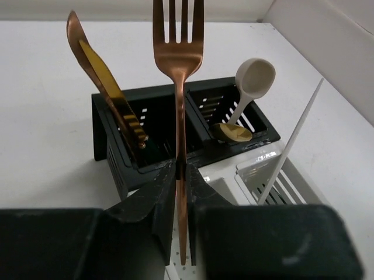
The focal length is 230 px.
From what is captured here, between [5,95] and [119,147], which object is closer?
[119,147]

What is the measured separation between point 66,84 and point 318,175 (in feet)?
1.588

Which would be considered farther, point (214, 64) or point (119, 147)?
point (214, 64)

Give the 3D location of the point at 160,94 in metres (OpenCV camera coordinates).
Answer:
(-0.030, -0.053, 0.245)

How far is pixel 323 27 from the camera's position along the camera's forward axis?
65.4 cm

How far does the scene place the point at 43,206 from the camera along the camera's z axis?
0.268 m

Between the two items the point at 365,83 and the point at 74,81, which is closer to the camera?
the point at 74,81

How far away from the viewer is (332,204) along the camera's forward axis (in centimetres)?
40.9

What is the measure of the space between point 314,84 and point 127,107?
0.599m

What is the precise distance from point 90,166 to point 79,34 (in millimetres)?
185

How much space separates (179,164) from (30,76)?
13.80 inches

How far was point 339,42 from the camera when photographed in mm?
631

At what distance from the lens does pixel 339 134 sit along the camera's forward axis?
1.775ft

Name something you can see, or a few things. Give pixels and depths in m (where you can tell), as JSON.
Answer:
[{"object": "copper fork", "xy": [179, 105]}, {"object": "knife", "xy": [103, 76], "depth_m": 0.195}, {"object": "white chopstick", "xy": [291, 140], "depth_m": 0.254}, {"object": "cream spoon", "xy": [255, 79], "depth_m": 0.271}, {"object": "gold spoon", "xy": [232, 132], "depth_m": 0.215}]

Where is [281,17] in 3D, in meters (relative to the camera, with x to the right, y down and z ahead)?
(0.307, -0.416, 0.746)

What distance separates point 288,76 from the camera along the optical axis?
0.613m

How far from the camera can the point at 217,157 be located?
0.222m

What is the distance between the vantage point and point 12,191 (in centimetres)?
26.7
